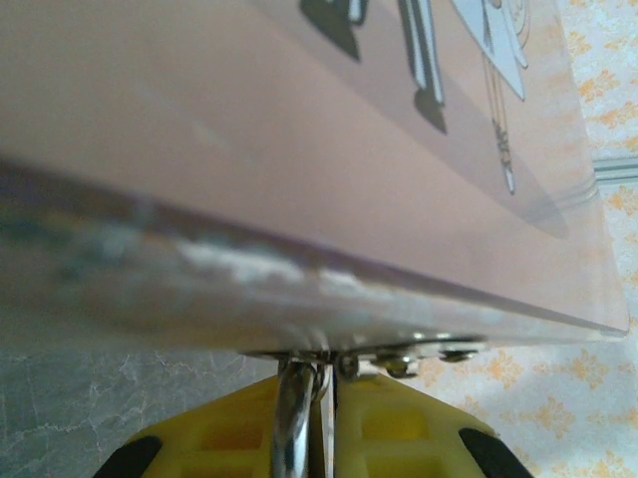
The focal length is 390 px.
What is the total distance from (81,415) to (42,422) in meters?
0.017

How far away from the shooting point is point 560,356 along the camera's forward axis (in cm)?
62.6

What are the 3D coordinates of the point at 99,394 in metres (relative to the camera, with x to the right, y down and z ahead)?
(-0.087, 0.063, 0.158)

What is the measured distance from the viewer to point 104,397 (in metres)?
0.160

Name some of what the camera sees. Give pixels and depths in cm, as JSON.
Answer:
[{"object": "silvery shackle", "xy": [291, 423], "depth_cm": 6.5}]

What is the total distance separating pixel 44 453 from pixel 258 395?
0.108 meters

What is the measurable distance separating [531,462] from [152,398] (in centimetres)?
62.0

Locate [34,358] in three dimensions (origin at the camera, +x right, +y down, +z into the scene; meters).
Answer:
(-0.094, 0.040, 0.131)

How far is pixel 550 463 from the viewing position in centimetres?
57.8

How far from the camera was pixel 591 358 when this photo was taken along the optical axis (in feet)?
2.018

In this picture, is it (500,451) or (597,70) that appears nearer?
(500,451)

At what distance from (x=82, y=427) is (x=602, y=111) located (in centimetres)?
73.3

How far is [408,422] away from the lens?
2.62 inches

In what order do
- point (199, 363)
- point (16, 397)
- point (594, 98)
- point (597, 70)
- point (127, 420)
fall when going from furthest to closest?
point (594, 98)
point (597, 70)
point (199, 363)
point (127, 420)
point (16, 397)

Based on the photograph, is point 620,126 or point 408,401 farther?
point 620,126

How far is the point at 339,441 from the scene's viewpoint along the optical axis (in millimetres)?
60

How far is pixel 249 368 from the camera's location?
0.312m

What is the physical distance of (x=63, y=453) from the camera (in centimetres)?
13.9
